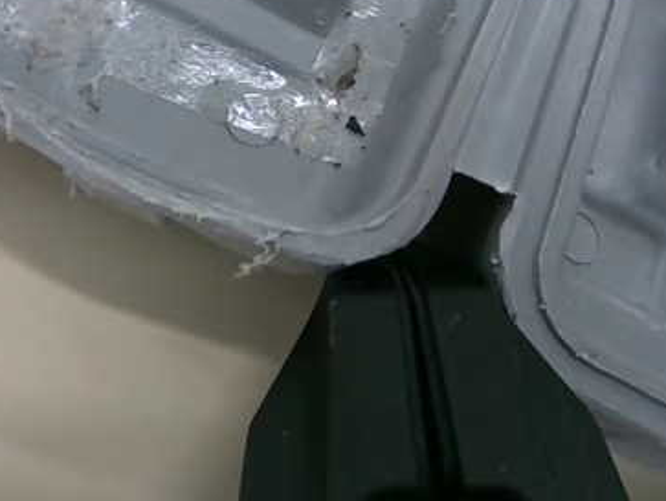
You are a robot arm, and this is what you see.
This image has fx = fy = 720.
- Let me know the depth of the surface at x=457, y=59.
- 0.095 m
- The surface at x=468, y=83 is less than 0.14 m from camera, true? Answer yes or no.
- Yes
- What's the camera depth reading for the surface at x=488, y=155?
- 0.089 m
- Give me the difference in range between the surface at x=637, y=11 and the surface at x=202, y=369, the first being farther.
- 0.025 m
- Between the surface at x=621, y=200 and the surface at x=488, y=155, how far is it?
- 0.030 m
